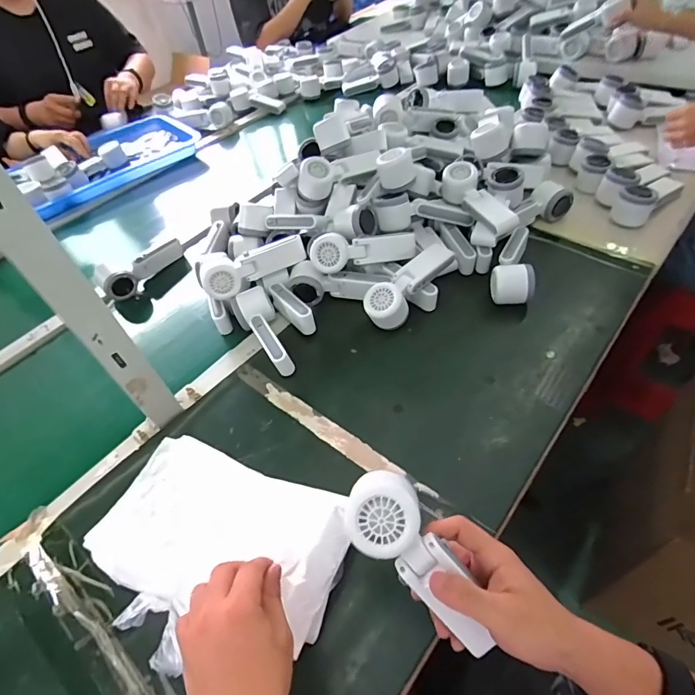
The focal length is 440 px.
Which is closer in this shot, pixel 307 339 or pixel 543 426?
pixel 543 426

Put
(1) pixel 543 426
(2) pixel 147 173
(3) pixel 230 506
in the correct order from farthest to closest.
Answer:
(2) pixel 147 173 → (1) pixel 543 426 → (3) pixel 230 506

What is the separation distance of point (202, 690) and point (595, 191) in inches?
36.14

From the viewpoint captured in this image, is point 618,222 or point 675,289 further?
point 675,289

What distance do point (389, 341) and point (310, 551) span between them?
0.331m

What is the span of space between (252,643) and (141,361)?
0.333m

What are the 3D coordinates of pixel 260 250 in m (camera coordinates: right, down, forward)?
(-0.137, -0.152, 0.689)

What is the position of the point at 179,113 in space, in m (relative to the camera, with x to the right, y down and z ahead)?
(-0.505, -0.705, 1.327)

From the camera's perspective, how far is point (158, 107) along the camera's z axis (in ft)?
4.480

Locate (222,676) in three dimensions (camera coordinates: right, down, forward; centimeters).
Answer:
(-8.5, 22.4, 30.0)

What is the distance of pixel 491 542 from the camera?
35.4 centimetres

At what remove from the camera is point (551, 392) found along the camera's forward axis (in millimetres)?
568

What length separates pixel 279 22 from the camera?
1.607 metres

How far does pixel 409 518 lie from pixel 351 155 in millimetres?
686

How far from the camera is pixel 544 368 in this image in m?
0.595

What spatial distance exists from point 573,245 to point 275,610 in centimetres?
72.7

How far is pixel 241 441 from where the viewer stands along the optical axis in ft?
1.866

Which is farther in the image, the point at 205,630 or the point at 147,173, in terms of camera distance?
the point at 147,173

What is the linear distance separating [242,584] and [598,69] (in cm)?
138.5

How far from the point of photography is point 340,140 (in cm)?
79.5

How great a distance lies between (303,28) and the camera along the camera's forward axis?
1743mm

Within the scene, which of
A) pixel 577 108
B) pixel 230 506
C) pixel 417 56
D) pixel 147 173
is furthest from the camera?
pixel 417 56

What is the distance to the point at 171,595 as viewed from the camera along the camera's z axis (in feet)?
1.377
